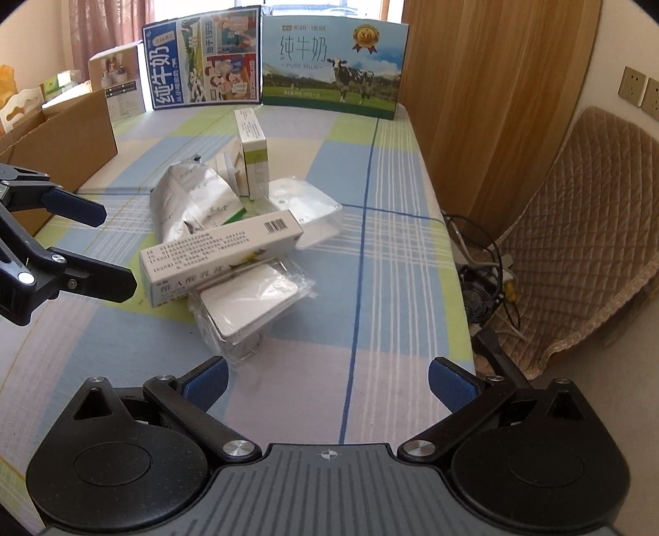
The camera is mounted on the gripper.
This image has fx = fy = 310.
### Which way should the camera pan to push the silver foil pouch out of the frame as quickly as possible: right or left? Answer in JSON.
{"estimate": "right"}

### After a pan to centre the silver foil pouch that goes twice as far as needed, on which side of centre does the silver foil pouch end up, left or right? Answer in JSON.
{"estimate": "right"}

